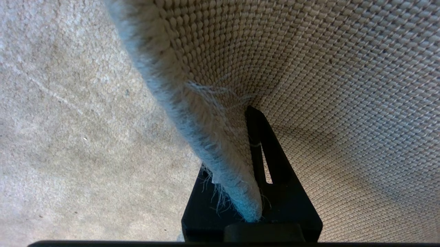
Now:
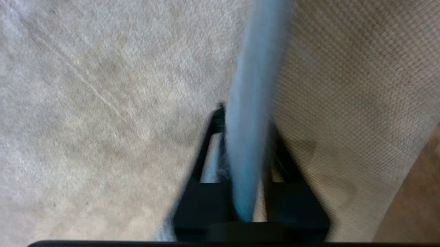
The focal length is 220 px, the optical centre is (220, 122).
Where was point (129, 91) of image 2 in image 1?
[87, 81]
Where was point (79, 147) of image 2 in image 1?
[46, 156]
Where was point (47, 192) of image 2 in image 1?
[27, 205]
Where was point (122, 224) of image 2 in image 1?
[121, 228]
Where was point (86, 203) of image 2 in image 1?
[75, 212]
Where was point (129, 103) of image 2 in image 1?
[92, 97]
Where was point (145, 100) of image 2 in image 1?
[113, 91]
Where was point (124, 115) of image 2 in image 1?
[89, 113]
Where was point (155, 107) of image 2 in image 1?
[129, 99]
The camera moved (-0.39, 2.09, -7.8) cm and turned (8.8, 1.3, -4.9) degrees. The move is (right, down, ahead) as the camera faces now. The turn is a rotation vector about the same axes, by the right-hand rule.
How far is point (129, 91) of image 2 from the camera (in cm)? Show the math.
Same point in image 1: (87, 81)
Lens distortion: small
Corrected for the turn = (87, 81) rotated by (-8.8, -1.3, 4.9) degrees = (85, 104)
Disparity in x = 85 - 129 = -44 px
Pixels from centre = 85 - 220 = -135 px
Depth = (focal length * move right - pixels from centre * move ahead) / disparity = (220 * (-0.39) - (-135) * (-7.8)) / (-44) = (-85.8 - 1053) / (-44) = -1138.8 / (-44) = 25.9 cm
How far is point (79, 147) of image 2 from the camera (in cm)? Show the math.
Same point in image 1: (46, 156)
Lens distortion: too large to triangulate
Estimated depth ~ 30.1 cm
